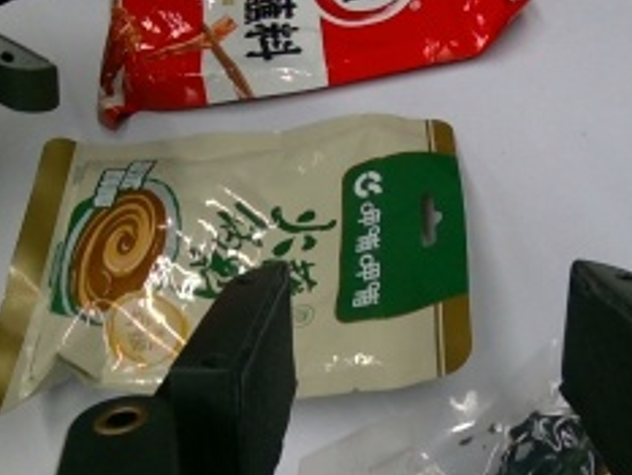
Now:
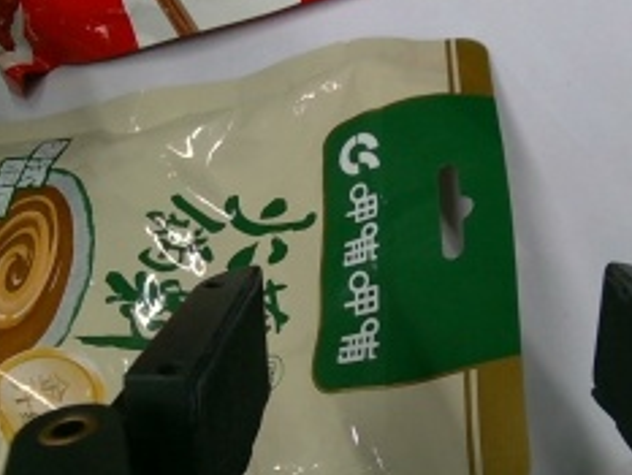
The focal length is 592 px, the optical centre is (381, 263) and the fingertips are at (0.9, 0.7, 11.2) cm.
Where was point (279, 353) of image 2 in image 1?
[311, 303]
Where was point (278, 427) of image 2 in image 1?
[313, 344]
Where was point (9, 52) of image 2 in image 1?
[109, 97]
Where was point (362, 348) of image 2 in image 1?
[368, 298]
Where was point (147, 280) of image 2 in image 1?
[218, 255]
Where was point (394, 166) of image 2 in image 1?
[391, 193]
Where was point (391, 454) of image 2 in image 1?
[387, 355]
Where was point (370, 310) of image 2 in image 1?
[374, 277]
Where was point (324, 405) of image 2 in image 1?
[343, 330]
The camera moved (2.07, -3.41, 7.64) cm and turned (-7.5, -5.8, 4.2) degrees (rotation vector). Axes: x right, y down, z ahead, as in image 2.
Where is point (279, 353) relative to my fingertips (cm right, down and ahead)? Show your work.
In image 1: (311, 303)
Lens distortion: small
With the camera's turn undone = (311, 303) rotated by (7.5, 5.8, -4.2) degrees = (372, 228)
Shift in y = 228 - 353 = -125 px
Pixels from centre = 228 - 263 = -35 px
Depth = (focal length * move down - pixels from centre * move ahead) / shift = (592 * (-3.41) - (-35) * 7.64) / (-125) = (-2018.72 - (-267.4)) / (-125) = -1751.32 / (-125) = 14.0 cm
Right of the camera = (x - centre x) * depth / focal length = (279 - 381) * 14.0 / 592 = -2.4 cm
Down from the camera = (y - centre y) * depth / focal length = (353 - 263) * 14.0 / 592 = 2.1 cm
Offset = (right, down, depth) - fingertips = (-2.4, 2.1, 14.0) - (0.9, 0.7, 11.2) = (-3.3, 1.4, 2.8) cm
If I closed now, would that point be between the fingertips? no
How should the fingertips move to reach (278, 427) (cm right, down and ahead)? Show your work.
In image 1: (313, 344)
Lens distortion: small
With the camera's turn undone = (313, 344) rotated by (7.5, 5.8, -4.2) degrees = (377, 268)
Shift in y = 268 - 427 = -159 px
Pixels from centre = 268 - 263 = 5 px
Depth = (focal length * move down - pixels from centre * move ahead) / shift = (592 * (-3.41) - 5 * 7.64) / (-159) = (-2018.72 - 38.2) / (-159) = -2056.92 / (-159) = 12.9 cm
Right of the camera = (x - centre x) * depth / focal length = (278 - 381) * 12.9 / 592 = -2.2 cm
Down from the camera = (y - centre y) * depth / focal length = (427 - 263) * 12.9 / 592 = 3.6 cm
Offset = (right, down, depth) - fingertips = (-2.2, 3.6, 12.9) - (0.9, 0.7, 11.2) = (-3.1, 2.9, 1.7) cm
If I closed now, would that point be between the fingertips? no
